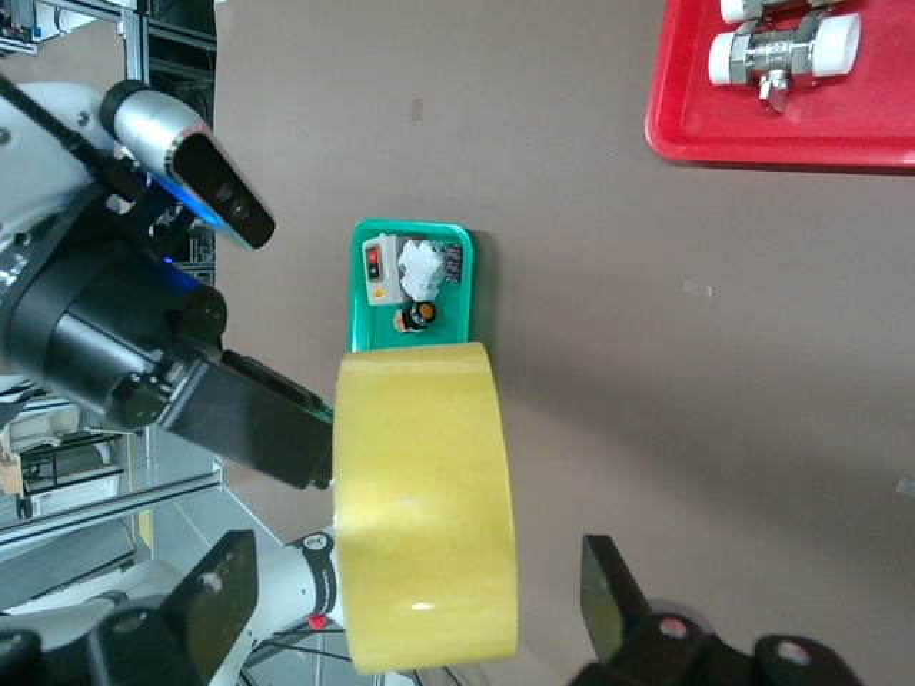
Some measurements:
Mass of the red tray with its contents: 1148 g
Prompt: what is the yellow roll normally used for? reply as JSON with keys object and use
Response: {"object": "roll of tape", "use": "sticking things together or sealing packages"}

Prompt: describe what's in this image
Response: A robot arm's black gripper holds a big yellow roll of tape over a brownish table with a small green tray of little items and a red tray of metal fittings, with another gripper's black fingers at the bottom edge.

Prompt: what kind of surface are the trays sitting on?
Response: They're on a plain, flat brownish-grey tabletop.

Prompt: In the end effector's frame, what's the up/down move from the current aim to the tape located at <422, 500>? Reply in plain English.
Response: Should be 2.0 centimeters up.

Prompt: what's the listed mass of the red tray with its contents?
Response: 1148 g

